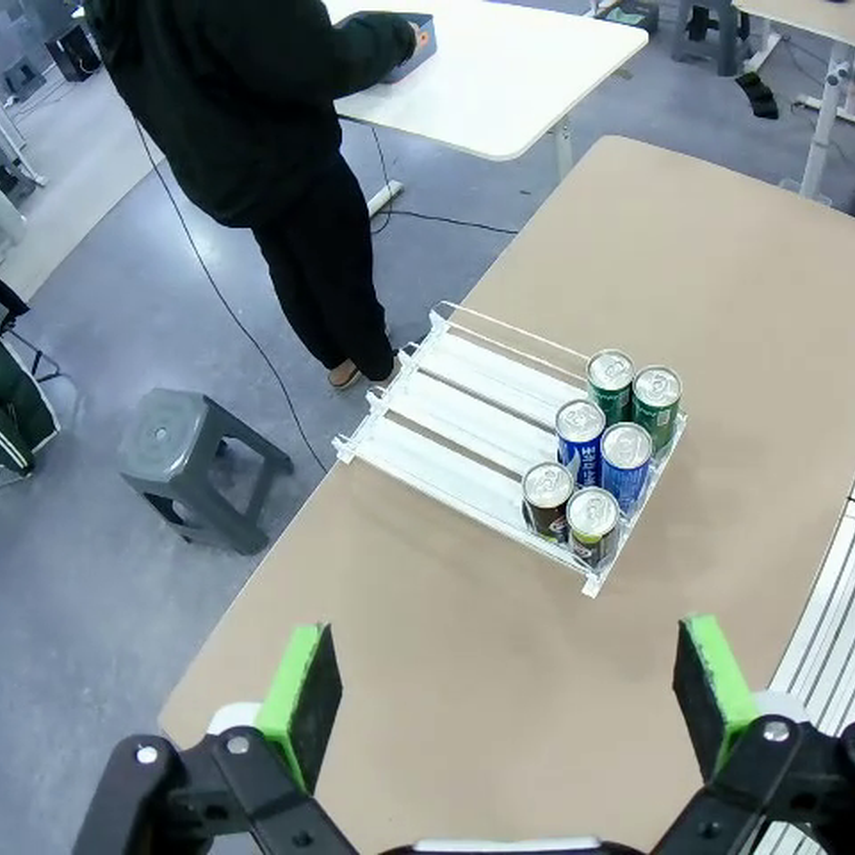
Before I pick it up, is the dark can at column 547, row 485 wider than 0.057m? Nope
